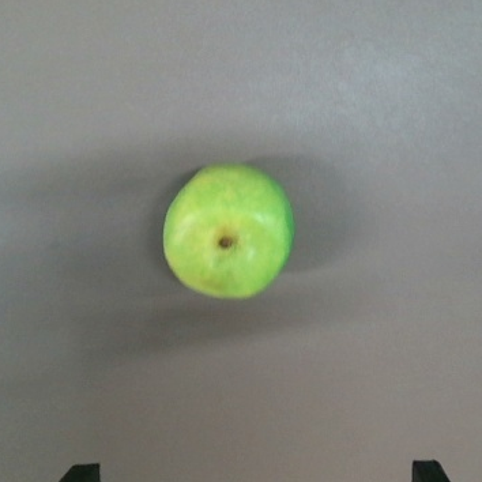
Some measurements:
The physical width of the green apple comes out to 7 centimeters.
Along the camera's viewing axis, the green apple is 29 centimeters out.
